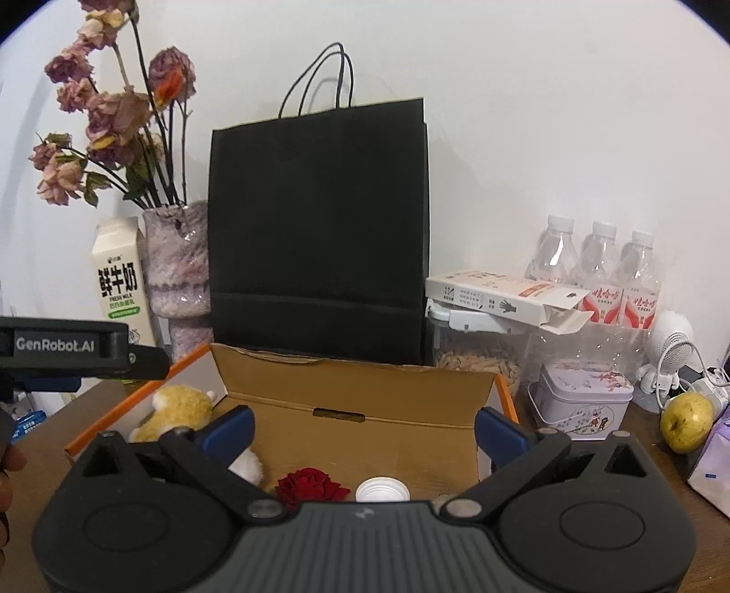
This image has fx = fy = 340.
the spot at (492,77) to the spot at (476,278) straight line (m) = 0.260
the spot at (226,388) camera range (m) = 0.390
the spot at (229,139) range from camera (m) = 0.316
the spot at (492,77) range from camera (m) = 0.311
